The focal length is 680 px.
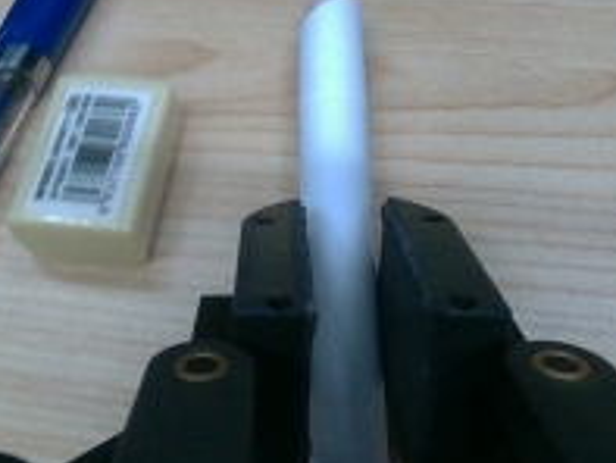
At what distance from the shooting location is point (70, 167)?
11.3 cm

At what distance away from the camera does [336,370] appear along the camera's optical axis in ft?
0.29

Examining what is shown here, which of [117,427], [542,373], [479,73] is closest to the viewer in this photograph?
[542,373]

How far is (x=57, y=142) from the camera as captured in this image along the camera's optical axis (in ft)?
0.38

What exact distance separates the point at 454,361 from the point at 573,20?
3.97 inches

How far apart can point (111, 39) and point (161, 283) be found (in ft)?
0.20

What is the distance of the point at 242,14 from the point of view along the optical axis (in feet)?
0.49

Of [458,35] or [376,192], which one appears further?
[458,35]

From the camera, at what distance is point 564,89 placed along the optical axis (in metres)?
0.14

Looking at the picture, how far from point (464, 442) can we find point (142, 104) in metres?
0.08

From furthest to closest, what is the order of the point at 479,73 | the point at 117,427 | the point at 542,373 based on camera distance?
the point at 479,73, the point at 117,427, the point at 542,373

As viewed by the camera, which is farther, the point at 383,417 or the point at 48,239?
the point at 48,239

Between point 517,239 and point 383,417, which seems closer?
point 383,417

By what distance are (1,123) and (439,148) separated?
0.272 ft

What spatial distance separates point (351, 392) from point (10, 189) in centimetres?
7.9

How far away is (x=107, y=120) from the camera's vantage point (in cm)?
11.8

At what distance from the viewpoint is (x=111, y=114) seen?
0.12 meters

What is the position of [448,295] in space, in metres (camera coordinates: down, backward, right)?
(0.007, -0.076, 0.015)

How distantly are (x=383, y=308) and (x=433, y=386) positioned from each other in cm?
2.2

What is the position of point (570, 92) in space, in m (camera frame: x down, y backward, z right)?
(-0.027, -0.136, 0.051)

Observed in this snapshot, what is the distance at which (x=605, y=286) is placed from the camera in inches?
4.55

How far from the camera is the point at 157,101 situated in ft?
0.40

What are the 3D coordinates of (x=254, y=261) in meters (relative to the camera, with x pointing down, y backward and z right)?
(0.004, -0.084, -0.007)
